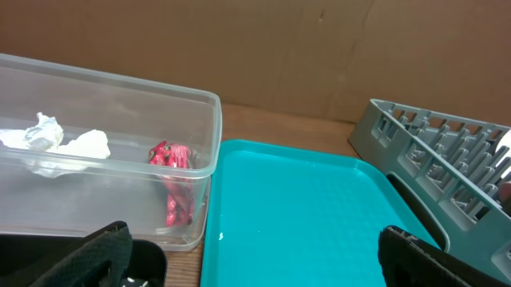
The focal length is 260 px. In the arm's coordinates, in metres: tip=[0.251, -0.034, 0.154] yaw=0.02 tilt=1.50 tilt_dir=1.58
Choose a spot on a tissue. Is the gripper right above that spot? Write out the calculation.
Tissue: pixel (40, 139)
Spot straight below the gripper: below the picture
Offset right in the picture ≈ -0.197 m
Offset up in the picture ≈ 0.156 m
Picture right, in the arm's axes = (cos(yaw), sin(yaw)) = (cos(0.02), sin(0.02)) = (1.000, 0.020)
Picture up, in the arm's axes = (-sin(yaw), cos(yaw)) = (-0.020, 1.000)
Move = offset right × picture right + offset up × picture up = -0.197 × (1.000, 0.020) + 0.156 × (-0.020, 1.000) = (-0.200, 0.152) m
New position = tip + move = (0.251, -0.034) + (-0.200, 0.152) = (0.051, 0.118) m
Distance to move = √((-0.200)² + 0.152²) = 0.251 m
Lined up (within 0.02 m)? 0.251 ≥ 0.02, so no
